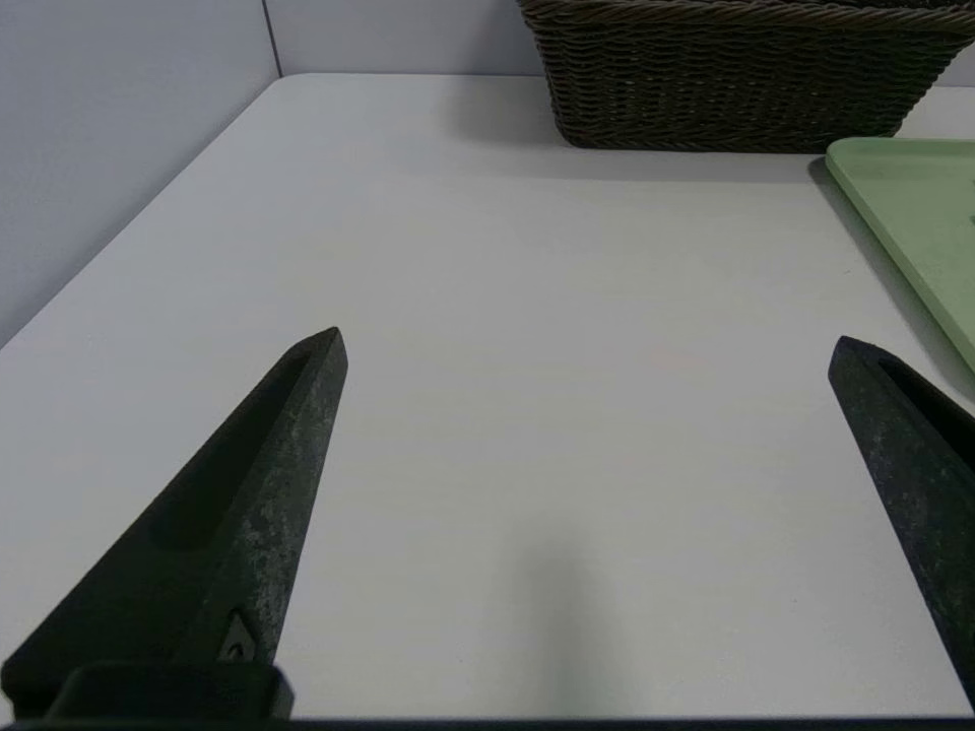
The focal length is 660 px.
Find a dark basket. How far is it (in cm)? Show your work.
Location: (679, 74)
Edges: (546, 76), (937, 76)
Size in pixels = 937 - 546 = 391 px
Real size ~ 24.4 cm
Distance from the camera = focal length * real size / size in pixels = 660 * 24.4 / 391 = 41.2 cm
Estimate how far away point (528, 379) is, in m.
0.278
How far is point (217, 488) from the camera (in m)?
0.082
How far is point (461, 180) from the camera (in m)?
0.423
